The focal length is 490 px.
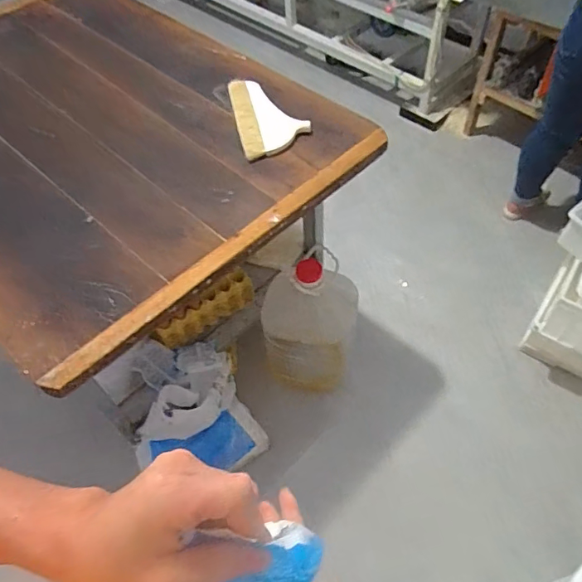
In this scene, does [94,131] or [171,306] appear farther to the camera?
[94,131]

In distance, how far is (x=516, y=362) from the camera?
164.0 centimetres

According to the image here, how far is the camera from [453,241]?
1911mm

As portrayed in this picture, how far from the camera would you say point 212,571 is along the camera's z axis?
27.6cm

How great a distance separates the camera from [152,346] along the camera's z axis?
1.402m

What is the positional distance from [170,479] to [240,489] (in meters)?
0.041

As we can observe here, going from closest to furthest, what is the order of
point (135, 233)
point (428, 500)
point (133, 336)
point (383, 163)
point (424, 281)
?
point (133, 336) < point (135, 233) < point (428, 500) < point (424, 281) < point (383, 163)

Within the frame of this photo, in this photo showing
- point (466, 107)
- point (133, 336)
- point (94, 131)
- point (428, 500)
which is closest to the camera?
point (133, 336)

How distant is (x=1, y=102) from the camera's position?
4.413 ft

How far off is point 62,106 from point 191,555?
130.1 cm

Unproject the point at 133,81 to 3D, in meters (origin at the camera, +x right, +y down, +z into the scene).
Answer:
(-0.413, -0.543, 1.331)

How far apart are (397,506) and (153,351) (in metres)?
0.866

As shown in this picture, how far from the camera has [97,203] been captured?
111.9cm

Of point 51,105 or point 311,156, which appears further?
point 51,105

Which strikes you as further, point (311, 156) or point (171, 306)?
point (311, 156)

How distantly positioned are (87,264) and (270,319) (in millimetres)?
525

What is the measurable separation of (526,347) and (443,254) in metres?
0.481

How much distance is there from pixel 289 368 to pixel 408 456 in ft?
1.527

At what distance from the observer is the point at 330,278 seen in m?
1.332

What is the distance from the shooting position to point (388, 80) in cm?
258.7

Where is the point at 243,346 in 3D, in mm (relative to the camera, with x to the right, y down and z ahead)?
(-153, 187, 1566)

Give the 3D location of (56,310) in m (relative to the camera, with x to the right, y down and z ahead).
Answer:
(-0.427, 0.040, 0.904)

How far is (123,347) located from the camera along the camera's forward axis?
85.5 cm
